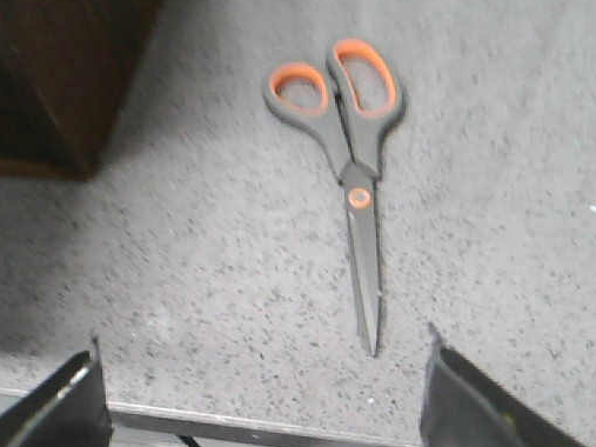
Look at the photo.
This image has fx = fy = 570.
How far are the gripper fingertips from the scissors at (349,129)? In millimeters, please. 223 millimeters.
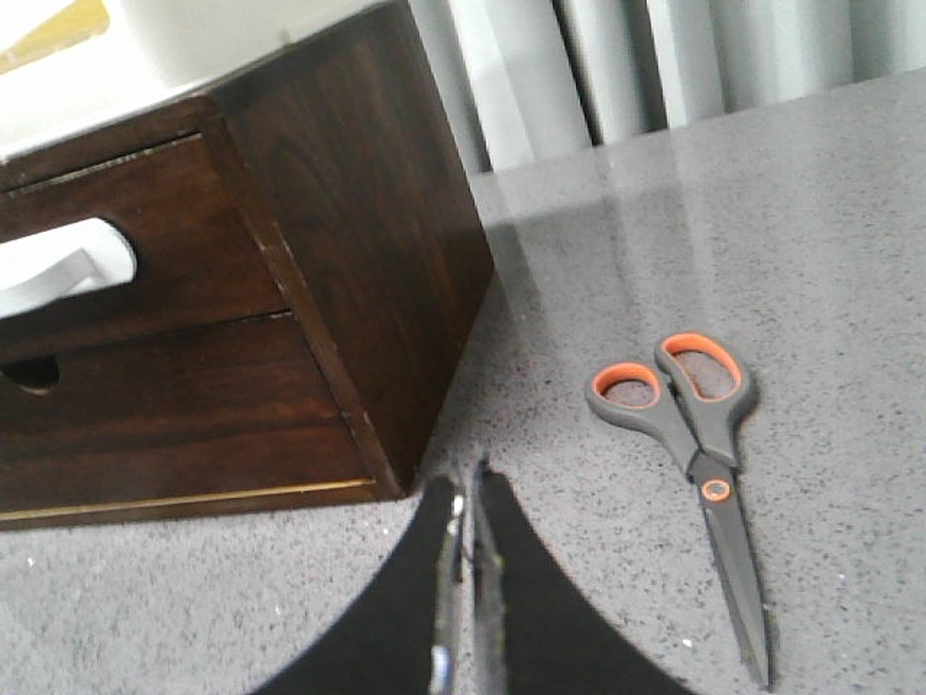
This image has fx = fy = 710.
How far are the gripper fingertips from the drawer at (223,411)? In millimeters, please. 258 millimeters.
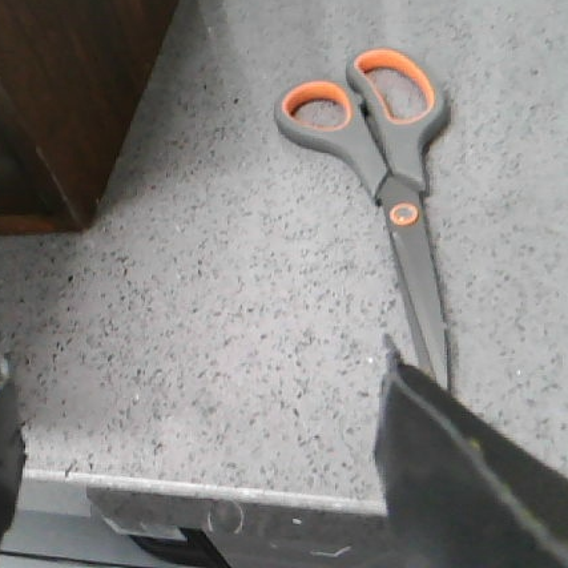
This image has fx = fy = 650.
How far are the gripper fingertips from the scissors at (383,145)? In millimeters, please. 213 millimeters.
